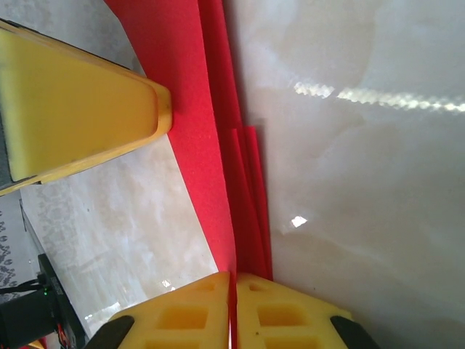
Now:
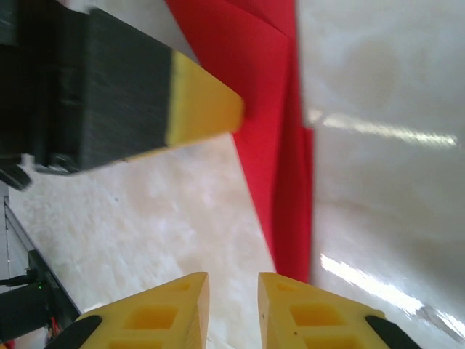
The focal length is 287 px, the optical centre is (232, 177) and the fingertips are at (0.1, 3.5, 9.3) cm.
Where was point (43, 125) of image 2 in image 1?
out of view
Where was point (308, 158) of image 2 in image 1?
[255, 173]
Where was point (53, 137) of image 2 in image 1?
out of view
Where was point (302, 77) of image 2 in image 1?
[238, 44]
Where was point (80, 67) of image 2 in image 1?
out of view
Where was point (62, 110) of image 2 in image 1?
out of view
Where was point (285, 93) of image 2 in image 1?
[210, 81]
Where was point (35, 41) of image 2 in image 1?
out of view
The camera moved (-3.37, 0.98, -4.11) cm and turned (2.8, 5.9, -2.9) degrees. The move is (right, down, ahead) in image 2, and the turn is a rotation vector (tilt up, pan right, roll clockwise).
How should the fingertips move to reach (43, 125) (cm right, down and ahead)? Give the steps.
Match in image 1: out of view, so can't triangulate
Depth ~ 9.8 cm
Right of the camera ~ -6.6 cm
Down from the camera ~ -1.8 cm
Offset = (right, down, depth) - fingertips = (-6.6, -1.8, 9.8) - (0.1, 3.5, 9.3) = (-6.7, -5.3, 0.5) cm
Would the fingertips close on that exact spot? no
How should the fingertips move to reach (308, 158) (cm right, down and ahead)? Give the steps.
Match in image 1: (255, 173)
Lens distortion: small
Corrected for the turn = (255, 173) rotated by (-2.8, -5.9, 2.9) degrees = (225, 187)
Parallax in x = 225 - 308 = -83 px
Pixels from centre = 225 - 232 = -7 px
Depth = (focal length * move right - pixels from centre * move ahead) / parallax = (287 * (-3.37) - (-7) * (-4.11)) / (-83) = (-967.19 - 28.77) / (-83) = -995.96 / (-83) = 12.0 cm
Right of the camera = (x - centre x) * depth / focal length = (308 - 232) * 12.0 / 287 = 3.2 cm
Down from the camera = (y - centre y) * depth / focal length = (158 - 177) * 12.0 / 287 = -0.8 cm
Offset = (right, down, depth) - fingertips = (3.2, -0.8, 12.0) - (0.1, 3.5, 9.3) = (3.1, -4.3, 2.7) cm
Would the fingertips close on that exact spot? no
